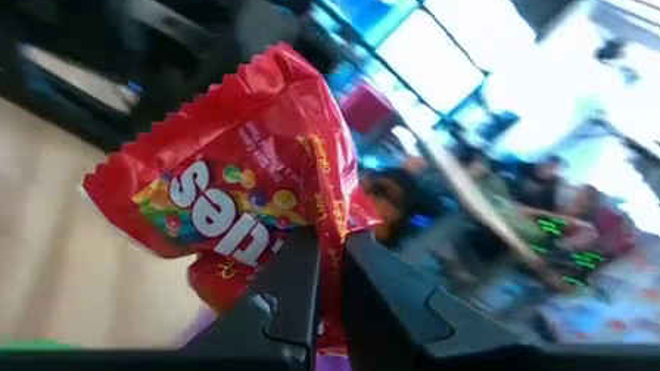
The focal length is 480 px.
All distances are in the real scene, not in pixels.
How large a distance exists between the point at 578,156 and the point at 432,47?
165.9cm

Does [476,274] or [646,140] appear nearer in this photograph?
[476,274]

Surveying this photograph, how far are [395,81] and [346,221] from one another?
495.1 cm

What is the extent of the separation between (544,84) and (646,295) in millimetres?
1936

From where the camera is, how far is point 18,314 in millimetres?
343

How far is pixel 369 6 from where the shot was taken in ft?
15.04

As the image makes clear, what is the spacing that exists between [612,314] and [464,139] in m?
1.79

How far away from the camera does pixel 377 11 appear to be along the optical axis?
4.61 metres

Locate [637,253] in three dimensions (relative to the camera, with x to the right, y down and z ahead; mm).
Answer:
(2211, 492, 3649)

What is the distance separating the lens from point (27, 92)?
49.5cm

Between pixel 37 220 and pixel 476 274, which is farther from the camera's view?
pixel 476 274

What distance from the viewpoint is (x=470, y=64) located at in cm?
476.9

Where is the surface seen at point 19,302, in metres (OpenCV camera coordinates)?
(-0.237, 0.090, 0.350)

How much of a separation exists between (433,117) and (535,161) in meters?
1.11

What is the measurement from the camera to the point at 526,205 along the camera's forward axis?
3.80 m

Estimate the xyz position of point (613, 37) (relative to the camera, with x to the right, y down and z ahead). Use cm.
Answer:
(240.5, -126.4, 422.2)

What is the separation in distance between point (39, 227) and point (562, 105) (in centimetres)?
464.0

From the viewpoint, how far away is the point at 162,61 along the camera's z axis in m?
0.20

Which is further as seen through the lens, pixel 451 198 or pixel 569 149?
pixel 569 149

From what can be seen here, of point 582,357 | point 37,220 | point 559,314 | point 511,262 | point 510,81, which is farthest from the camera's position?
point 510,81

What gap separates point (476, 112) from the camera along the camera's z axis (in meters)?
4.74

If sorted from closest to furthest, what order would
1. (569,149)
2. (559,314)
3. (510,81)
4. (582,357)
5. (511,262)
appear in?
(582,357) → (511,262) → (559,314) → (569,149) → (510,81)

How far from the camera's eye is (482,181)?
3.85 meters
